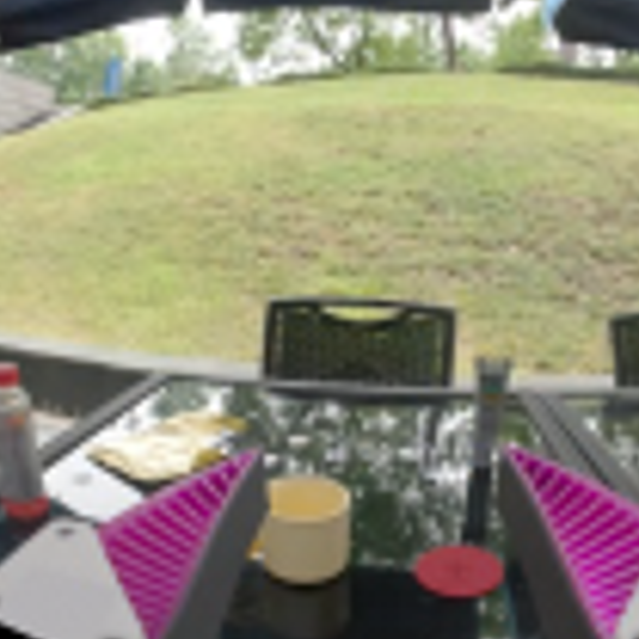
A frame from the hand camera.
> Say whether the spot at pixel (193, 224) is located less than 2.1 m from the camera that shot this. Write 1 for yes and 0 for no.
0
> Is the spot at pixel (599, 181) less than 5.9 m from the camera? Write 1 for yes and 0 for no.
1
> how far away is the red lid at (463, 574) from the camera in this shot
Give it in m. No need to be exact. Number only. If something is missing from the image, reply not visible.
0.5
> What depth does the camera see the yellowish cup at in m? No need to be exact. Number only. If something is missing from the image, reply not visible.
0.5
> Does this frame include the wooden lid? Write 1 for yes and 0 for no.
0
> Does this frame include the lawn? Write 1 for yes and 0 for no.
1
